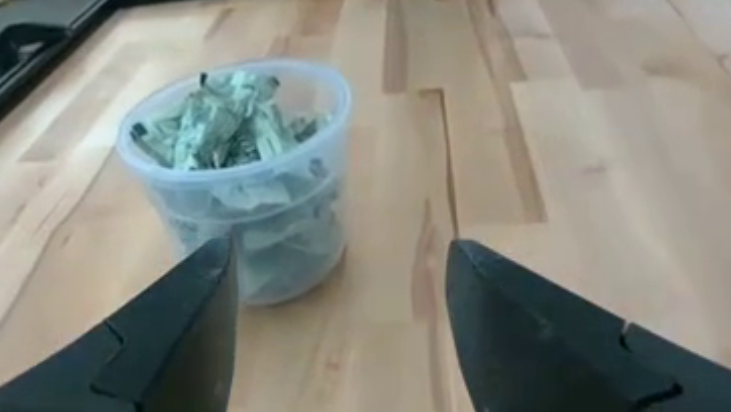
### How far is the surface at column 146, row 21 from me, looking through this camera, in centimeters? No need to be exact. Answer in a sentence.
The camera sees the surface at column 146, row 21 at a depth of 50 cm.

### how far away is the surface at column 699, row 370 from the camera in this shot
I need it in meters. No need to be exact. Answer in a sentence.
The distance from the camera to the surface at column 699, row 370 is 0.07 m.

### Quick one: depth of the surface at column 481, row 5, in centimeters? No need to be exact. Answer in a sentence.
The distance between the lens and the surface at column 481, row 5 is 44 cm.

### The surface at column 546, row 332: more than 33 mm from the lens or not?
yes

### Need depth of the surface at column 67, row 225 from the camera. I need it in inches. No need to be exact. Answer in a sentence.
Seen from the camera, the surface at column 67, row 225 lies at a depth of 12 in.

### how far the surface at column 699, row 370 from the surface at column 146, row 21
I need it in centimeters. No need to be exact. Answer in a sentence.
The real-world distance between the surface at column 699, row 370 and the surface at column 146, row 21 is approximately 50 cm.

